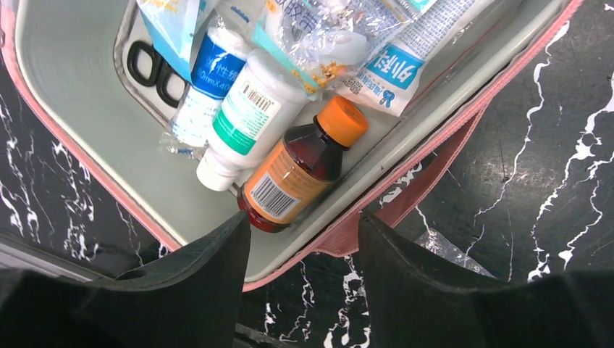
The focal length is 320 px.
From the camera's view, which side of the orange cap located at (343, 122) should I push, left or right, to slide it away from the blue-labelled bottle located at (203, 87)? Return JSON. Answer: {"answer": "left"}
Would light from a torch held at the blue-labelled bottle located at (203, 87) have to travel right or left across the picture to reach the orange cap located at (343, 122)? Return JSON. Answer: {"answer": "right"}
